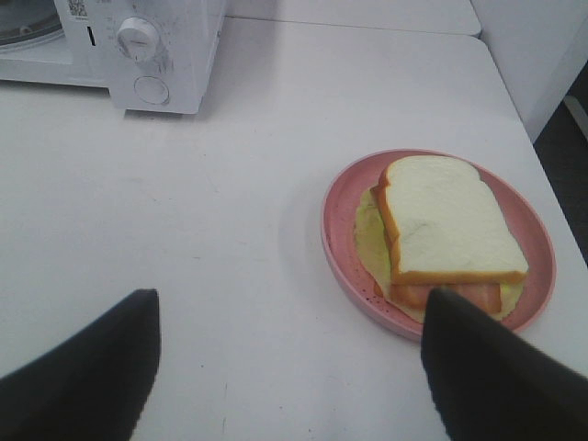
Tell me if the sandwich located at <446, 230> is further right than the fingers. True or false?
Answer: true
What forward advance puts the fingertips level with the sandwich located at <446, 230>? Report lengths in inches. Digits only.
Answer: 9.9
